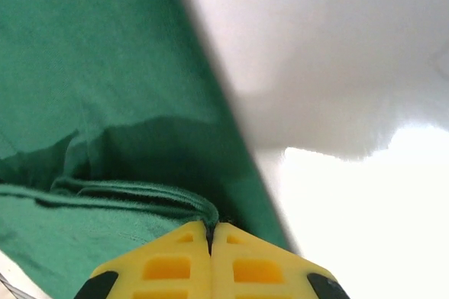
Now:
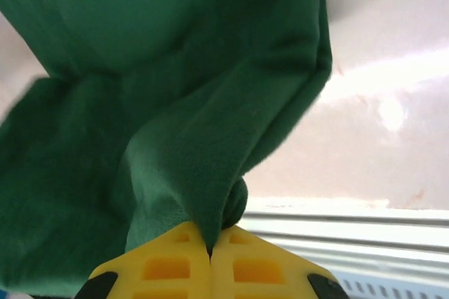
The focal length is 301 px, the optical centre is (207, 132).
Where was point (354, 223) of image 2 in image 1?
out of view
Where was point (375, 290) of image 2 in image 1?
out of view
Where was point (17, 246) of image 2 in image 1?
out of view
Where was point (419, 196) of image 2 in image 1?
out of view
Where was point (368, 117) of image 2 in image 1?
out of view
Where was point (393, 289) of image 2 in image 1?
out of view
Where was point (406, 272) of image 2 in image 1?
out of view
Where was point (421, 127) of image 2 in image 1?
out of view
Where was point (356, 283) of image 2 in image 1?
out of view
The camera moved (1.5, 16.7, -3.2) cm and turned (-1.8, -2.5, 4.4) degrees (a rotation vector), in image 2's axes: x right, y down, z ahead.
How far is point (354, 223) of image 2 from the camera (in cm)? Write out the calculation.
In image 1: out of view, so can't triangulate
Depth ~ 25.9 cm
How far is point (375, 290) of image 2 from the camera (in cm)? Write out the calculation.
In image 1: out of view, so can't triangulate
Depth ~ 29.8 cm
